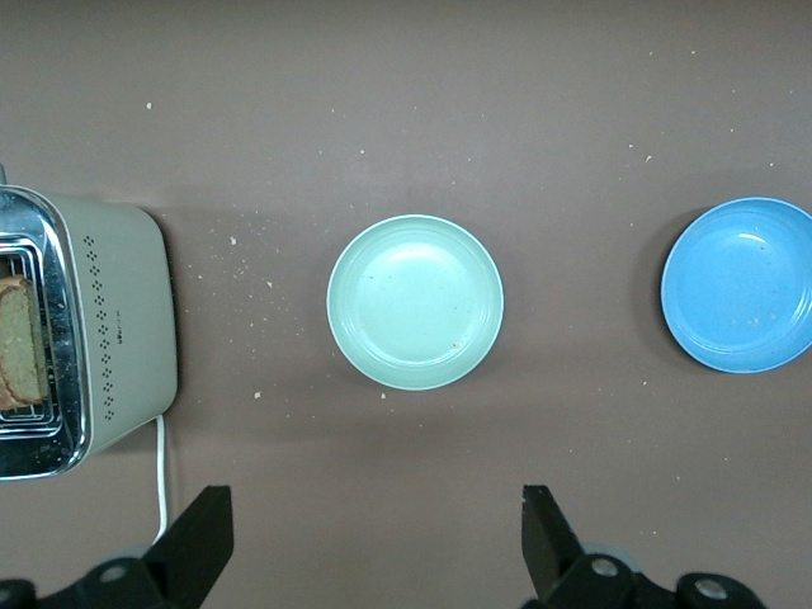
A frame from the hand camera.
Tell me: left or right, which way does the toaster have to move in this photo to be in line with the gripper?
right
How should the gripper move laterally to line up with the bread slice: to the right or to the left?
left
If the robot picked up the toaster, which way would it have to carry it in the image to reach the bread slice, down or up?
down
